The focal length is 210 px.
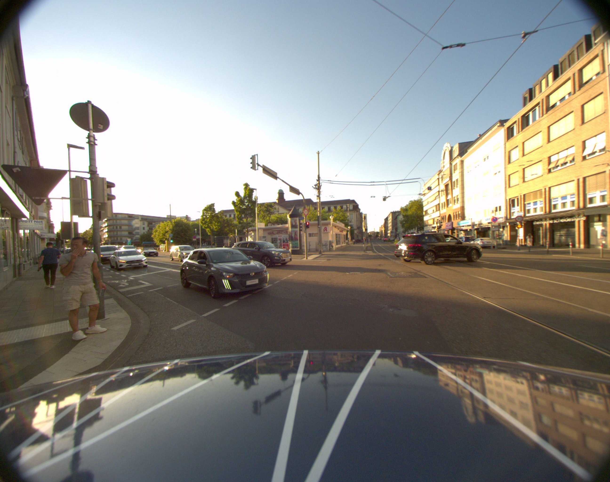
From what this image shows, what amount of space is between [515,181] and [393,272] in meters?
30.0

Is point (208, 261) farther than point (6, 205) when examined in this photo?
No

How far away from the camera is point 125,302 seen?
6819 mm

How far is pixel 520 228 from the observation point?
26.3m

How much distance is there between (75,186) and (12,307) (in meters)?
5.13

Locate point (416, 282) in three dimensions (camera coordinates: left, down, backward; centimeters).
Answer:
(-403, 140, -780)

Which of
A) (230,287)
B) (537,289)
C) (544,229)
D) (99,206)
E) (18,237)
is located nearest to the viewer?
(99,206)

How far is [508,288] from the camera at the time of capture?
6.51m

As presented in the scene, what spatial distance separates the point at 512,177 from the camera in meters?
28.1

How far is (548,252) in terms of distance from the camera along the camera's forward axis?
18.6 meters

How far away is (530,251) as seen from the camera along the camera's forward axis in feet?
67.0

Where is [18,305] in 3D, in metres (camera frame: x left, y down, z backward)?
(8.78, 1.88, -6.53)

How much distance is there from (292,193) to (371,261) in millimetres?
7756

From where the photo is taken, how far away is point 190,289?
8185 millimetres

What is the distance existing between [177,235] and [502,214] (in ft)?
193

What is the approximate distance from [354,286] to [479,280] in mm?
4657

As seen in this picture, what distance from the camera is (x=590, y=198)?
19069 mm

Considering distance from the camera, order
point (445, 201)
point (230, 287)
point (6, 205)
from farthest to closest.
1. point (445, 201)
2. point (6, 205)
3. point (230, 287)

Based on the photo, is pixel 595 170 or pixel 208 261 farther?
pixel 595 170

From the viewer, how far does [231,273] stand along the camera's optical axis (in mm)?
6179

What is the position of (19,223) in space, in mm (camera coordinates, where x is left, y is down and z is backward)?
(16312, -1148, -12172)

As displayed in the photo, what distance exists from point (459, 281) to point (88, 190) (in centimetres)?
1096

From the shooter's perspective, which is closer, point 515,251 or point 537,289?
point 537,289
